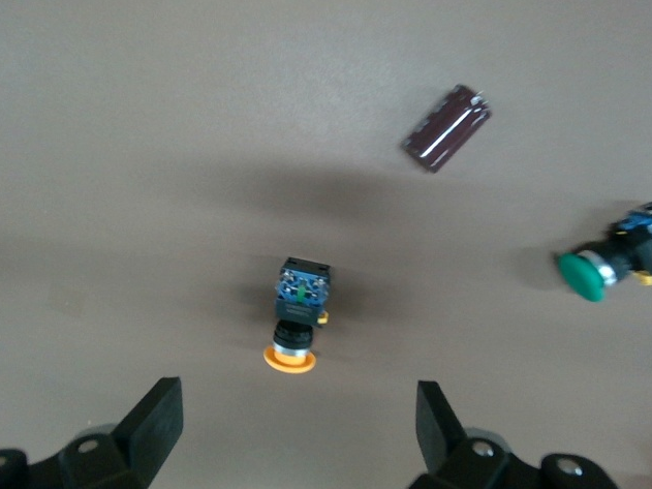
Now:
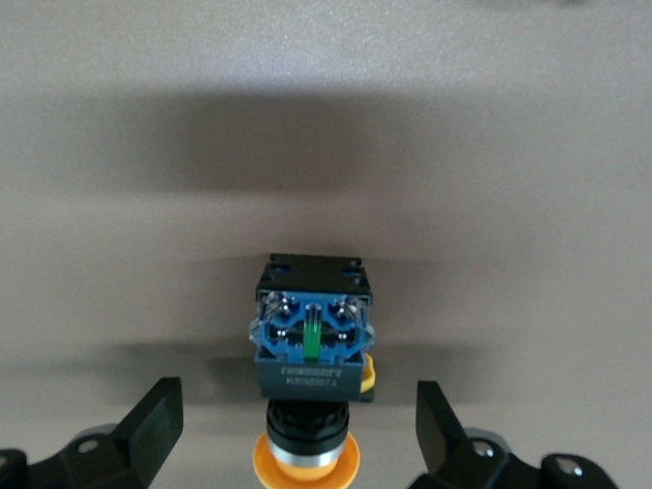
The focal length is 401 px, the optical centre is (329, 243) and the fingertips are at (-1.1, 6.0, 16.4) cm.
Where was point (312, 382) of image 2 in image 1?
[298, 313]
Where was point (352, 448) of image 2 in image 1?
[311, 355]
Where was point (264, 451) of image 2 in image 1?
[269, 350]
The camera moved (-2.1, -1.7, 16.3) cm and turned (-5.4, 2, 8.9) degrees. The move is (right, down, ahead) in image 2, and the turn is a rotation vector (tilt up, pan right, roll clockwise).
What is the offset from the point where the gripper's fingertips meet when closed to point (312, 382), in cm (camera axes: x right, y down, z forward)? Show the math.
Same point in image 1: (298, 313)
Lens distortion: small
Corrected for the turn = (298, 313) rotated by (5.4, -2, -8.9) degrees = (293, 280)
Disparity in y = 280 - 382 = -102 px
Pixels from centre = 280 - 243 = 37 px
Depth = (focal length · move down - pixels from centre · move ahead) / disparity = (401 · (-1.7) - 37 · 16.3) / (-102) = (-681.7 - 603.1) / (-102) = -1284.8 / (-102) = 12.6 cm
Right of the camera = (x - centre x) · depth / focal length = (312 - 329) · 12.6 / 401 = -0.5 cm
Down from the camera = (y - centre y) · depth / focal length = (382 - 243) · 12.6 / 401 = 4.4 cm
From the fingertips = (right, down, depth) - fingertips = (-0.5, 4.4, 12.6) - (-1.1, 6.0, 16.4) = (0.6, -1.6, -3.8) cm
Is that point where the fingertips would close? no
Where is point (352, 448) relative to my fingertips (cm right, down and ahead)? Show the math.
Same point in image 1: (311, 355)
Lens distortion: small
Corrected for the turn = (311, 355) rotated by (5.4, -2, -8.9) degrees = (312, 318)
Disparity in y = 318 - 448 = -130 px
Pixels from centre = 318 - 243 = 75 px
Depth = (focal length · move down - pixels from centre · move ahead) / disparity = (401 · (-1.7) - 75 · 16.3) / (-130) = (-681.7 - 1222.5) / (-130) = -1904.2 / (-130) = 14.6 cm
Right of the camera = (x - centre x) · depth / focal length = (352 - 329) · 14.6 / 401 = 0.8 cm
Down from the camera = (y - centre y) · depth / focal length = (448 - 243) · 14.6 / 401 = 7.5 cm
From the fingertips = (right, down, depth) - fingertips = (0.8, 7.5, 14.6) - (-1.1, 6.0, 16.4) = (1.9, 1.5, -1.8) cm
Is that point where the fingertips would close? maybe
